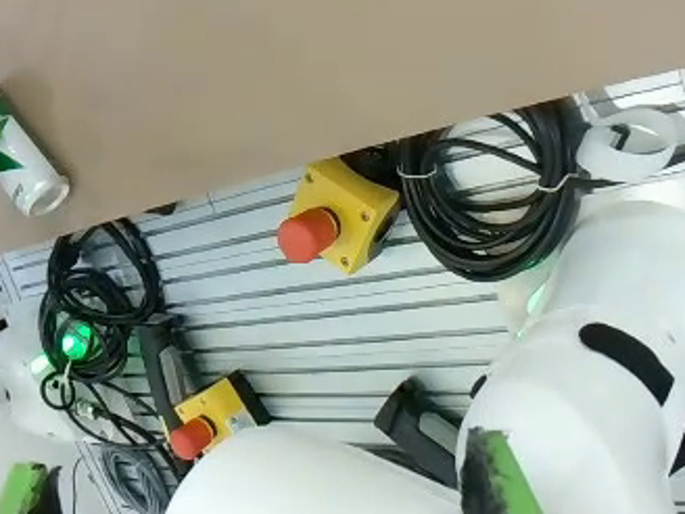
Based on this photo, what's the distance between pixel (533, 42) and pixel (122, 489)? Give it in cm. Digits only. 94
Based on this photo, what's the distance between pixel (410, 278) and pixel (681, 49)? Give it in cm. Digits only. 36
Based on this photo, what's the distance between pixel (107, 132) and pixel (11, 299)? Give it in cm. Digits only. 56
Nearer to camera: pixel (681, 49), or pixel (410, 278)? pixel (681, 49)
